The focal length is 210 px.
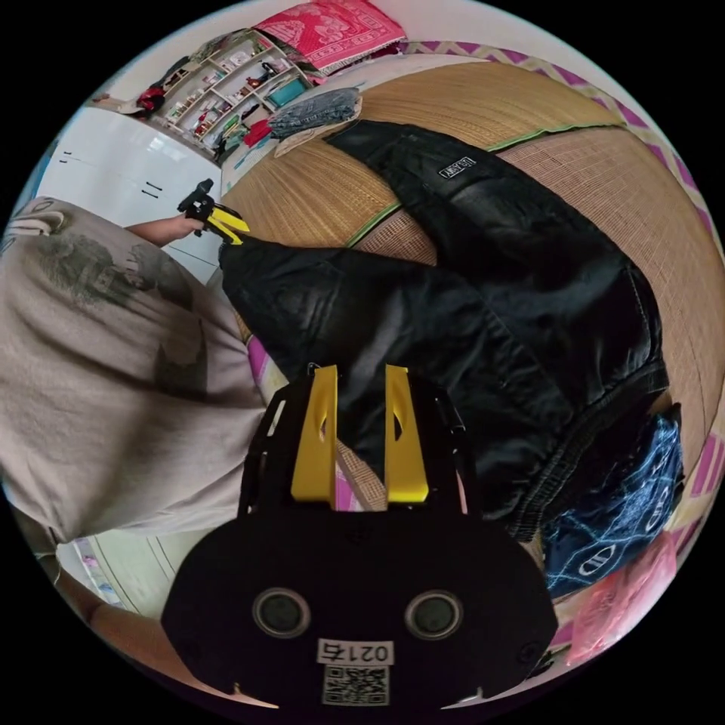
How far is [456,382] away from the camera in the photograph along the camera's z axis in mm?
250

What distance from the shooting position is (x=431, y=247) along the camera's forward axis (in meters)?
0.302

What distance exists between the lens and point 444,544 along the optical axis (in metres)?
0.040

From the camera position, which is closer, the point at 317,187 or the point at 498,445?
the point at 498,445

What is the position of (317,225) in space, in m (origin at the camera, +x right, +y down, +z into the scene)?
(-0.103, -0.317, 0.410)

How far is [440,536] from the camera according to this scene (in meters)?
0.042

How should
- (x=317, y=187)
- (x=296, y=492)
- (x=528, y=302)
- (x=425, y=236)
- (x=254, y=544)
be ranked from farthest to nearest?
(x=317, y=187)
(x=425, y=236)
(x=528, y=302)
(x=296, y=492)
(x=254, y=544)

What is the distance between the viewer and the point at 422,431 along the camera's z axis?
8.0 cm

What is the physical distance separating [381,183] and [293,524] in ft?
1.726

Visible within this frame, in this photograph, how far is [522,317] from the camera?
22.2 cm

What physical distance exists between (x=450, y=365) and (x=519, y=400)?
0.100 metres

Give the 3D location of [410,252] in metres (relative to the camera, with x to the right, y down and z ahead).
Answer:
(0.077, -0.187, 0.315)

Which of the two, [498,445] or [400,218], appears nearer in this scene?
[498,445]

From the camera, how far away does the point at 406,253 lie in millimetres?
318

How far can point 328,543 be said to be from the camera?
41mm

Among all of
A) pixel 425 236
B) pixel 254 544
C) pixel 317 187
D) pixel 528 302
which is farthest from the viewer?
pixel 317 187

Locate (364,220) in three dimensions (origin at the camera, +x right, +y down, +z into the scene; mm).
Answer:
(2, -284, 358)

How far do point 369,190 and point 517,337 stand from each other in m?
0.405

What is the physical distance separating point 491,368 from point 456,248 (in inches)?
7.23

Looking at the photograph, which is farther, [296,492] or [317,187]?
[317,187]

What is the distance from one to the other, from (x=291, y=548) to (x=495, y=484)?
291 millimetres

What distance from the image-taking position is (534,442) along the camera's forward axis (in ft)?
0.666

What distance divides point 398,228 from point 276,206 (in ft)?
1.410
